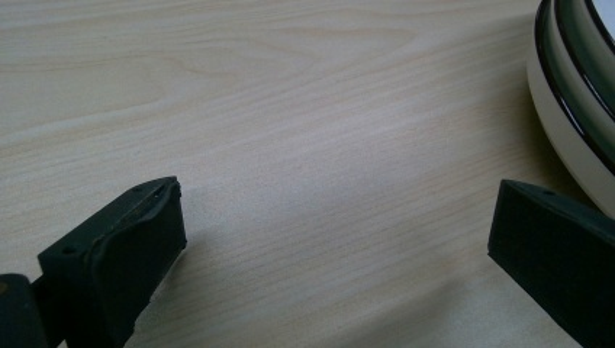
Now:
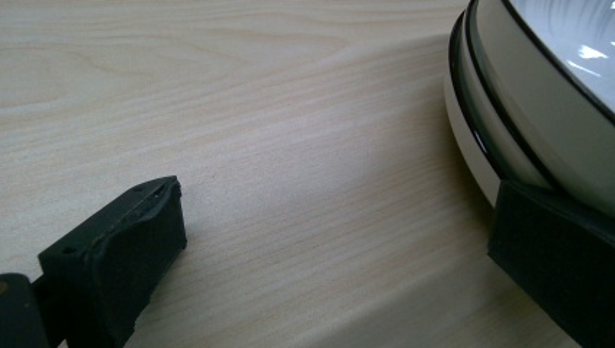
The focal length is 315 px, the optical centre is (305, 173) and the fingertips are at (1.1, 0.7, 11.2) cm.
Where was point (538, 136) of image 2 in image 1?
out of view
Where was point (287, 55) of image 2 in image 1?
[358, 50]
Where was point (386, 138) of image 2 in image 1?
[463, 128]
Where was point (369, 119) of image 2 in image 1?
[443, 110]
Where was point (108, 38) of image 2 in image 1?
[194, 43]
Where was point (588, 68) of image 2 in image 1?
out of view
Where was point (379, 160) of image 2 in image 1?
[457, 150]
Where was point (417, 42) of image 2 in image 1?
[488, 29]
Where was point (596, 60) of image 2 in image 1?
out of view
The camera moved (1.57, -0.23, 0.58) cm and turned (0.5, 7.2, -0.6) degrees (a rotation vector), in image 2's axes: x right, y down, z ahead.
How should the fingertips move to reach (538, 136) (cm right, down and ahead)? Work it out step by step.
In image 1: out of view, so can't triangulate
Depth ~ 8.5 cm
Right of the camera = (x - centre x) * depth / focal length = (538 - 305) * 8.5 / 315 = 6.3 cm
Down from the camera = (y - centre y) * depth / focal length = (136 - 173) * 8.5 / 315 = -1.0 cm
From the fingertips = (right, down, depth) - fingertips = (6.3, -1.0, 8.5) - (1.1, 0.7, 11.2) = (5.2, -1.7, -2.7) cm
Between the fingers? no
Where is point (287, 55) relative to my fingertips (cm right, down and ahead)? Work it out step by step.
In image 1: (358, 50)
Lens distortion: small
With the camera's turn undone = (358, 50) rotated by (-0.5, -7.2, 0.6) degrees = (319, 55)
Shift in x = 319 - 287 = 32 px
Pixels from centre = 319 - 305 = 14 px
Depth = (focal length * move right - pixels from centre * move ahead) / shift = (315 * 1.57 - 14 * 0.58) / 32 = (494.55 - 8.12) / 32 = 486.43 / 32 = 15.2 cm
Right of the camera = (x - centre x) * depth / focal length = (287 - 305) * 15.2 / 315 = -0.9 cm
Down from the camera = (y - centre y) * depth / focal length = (55 - 173) * 15.2 / 315 = -5.7 cm
From the fingertips = (right, down, depth) - fingertips = (-0.9, -5.7, 15.2) - (1.1, 0.7, 11.2) = (-2.0, -6.4, 4.0) cm
Between the fingers? no
